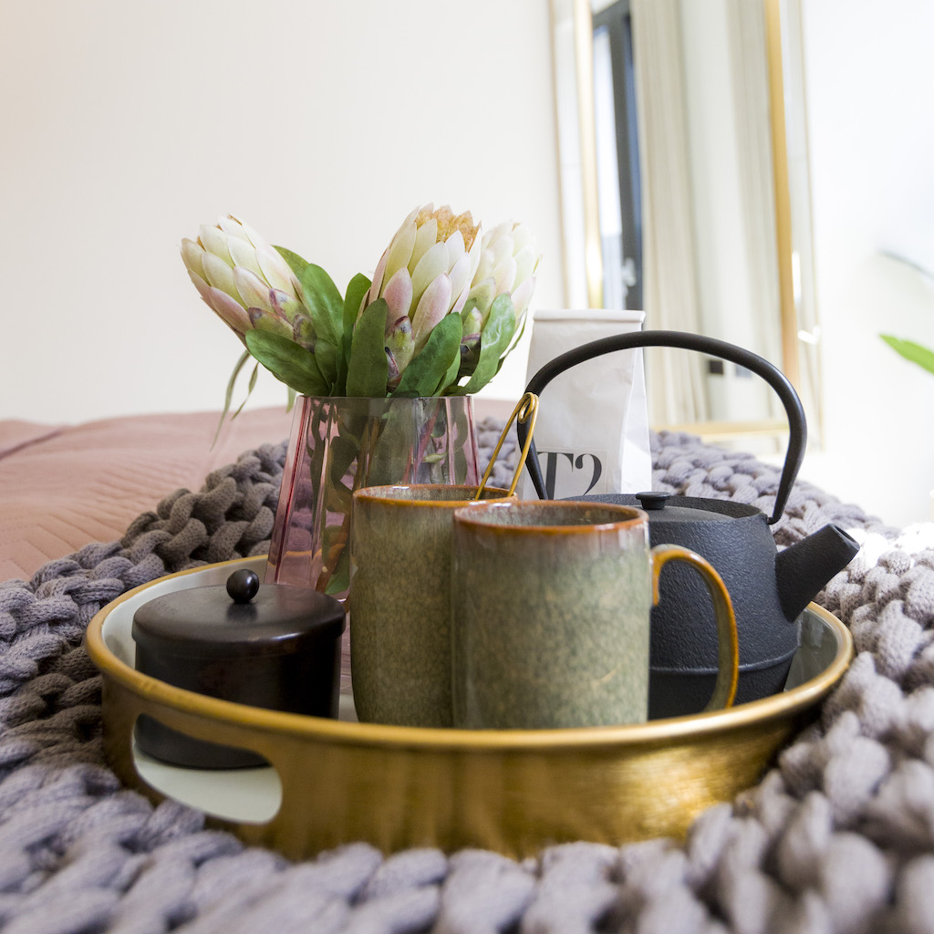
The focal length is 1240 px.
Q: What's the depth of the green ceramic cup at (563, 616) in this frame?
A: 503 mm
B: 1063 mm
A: A: 503 mm
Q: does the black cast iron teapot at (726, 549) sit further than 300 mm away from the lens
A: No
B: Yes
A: B: Yes
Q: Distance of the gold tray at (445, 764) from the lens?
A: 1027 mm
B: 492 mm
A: B: 492 mm
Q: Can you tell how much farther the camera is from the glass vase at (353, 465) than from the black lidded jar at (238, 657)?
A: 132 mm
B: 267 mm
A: A: 132 mm
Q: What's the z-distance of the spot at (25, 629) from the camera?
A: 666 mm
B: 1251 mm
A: A: 666 mm
